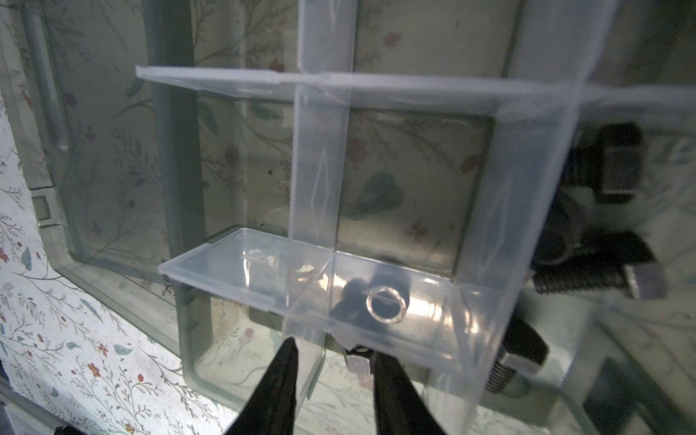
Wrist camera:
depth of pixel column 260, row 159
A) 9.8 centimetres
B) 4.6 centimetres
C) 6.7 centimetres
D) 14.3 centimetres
D) 14.3 centimetres
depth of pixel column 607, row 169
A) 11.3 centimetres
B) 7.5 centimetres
B) 7.5 centimetres
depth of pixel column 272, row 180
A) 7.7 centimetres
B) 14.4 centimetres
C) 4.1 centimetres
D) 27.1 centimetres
B) 14.4 centimetres
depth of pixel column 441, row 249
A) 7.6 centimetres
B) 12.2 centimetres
B) 12.2 centimetres
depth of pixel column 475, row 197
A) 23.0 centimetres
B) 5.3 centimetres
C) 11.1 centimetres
C) 11.1 centimetres
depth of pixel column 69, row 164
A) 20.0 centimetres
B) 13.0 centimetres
A) 20.0 centimetres
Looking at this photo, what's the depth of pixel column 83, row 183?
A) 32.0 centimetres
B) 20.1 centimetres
B) 20.1 centimetres
